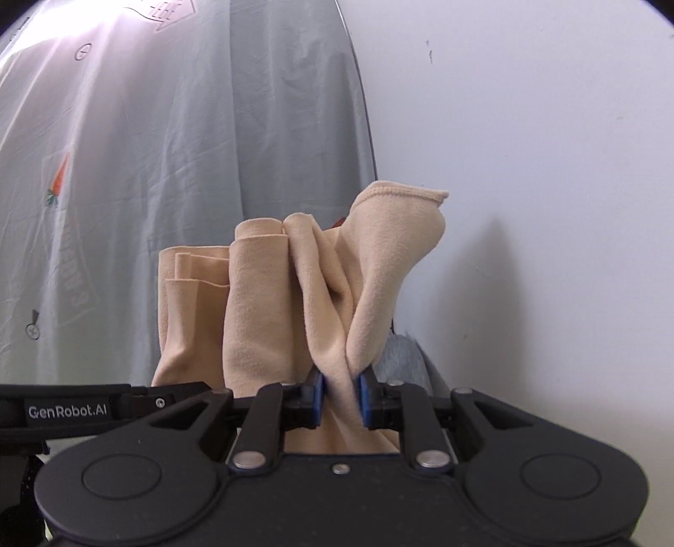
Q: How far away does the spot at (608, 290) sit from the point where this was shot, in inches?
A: 4.3
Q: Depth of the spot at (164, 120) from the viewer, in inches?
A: 9.9
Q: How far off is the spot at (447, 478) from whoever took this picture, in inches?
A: 2.0
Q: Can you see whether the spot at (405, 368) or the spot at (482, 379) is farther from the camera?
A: spot at (405, 368)
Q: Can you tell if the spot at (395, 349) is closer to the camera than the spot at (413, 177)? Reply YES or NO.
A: NO.
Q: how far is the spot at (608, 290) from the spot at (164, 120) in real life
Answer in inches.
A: 15.1
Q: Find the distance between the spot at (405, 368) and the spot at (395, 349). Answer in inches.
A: 1.1
